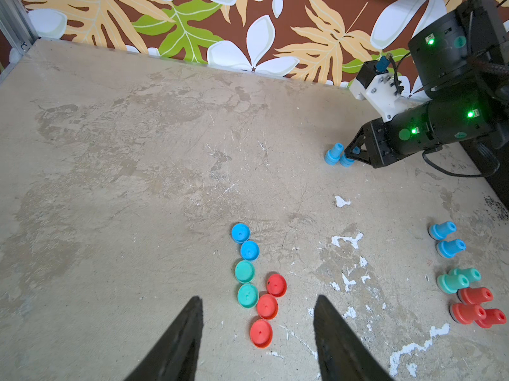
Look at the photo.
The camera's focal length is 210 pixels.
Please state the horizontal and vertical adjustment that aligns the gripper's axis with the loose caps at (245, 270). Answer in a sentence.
Go 2.0 cm to the left and 12.9 cm down.

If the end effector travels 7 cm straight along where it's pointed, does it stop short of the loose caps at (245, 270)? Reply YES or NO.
YES

